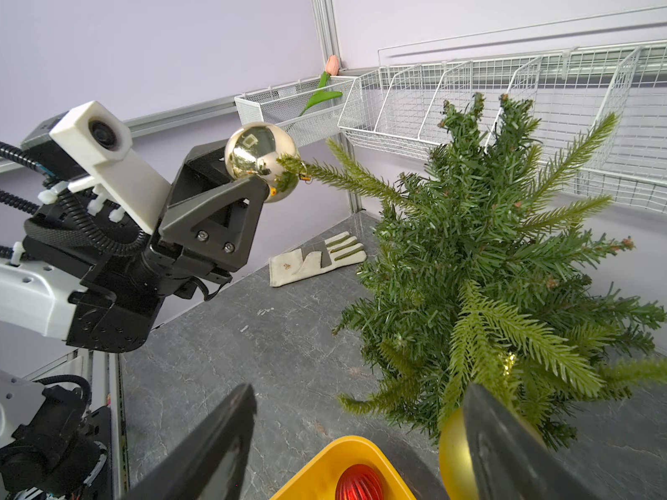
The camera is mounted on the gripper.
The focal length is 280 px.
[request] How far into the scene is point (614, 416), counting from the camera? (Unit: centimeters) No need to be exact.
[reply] 35cm
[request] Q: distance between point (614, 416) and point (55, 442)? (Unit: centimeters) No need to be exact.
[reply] 74cm
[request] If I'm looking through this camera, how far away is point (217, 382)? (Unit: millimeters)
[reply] 541mm
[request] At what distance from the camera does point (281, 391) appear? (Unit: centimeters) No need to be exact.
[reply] 50cm
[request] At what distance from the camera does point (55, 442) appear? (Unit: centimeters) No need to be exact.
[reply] 40cm
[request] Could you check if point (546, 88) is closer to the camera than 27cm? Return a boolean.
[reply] false
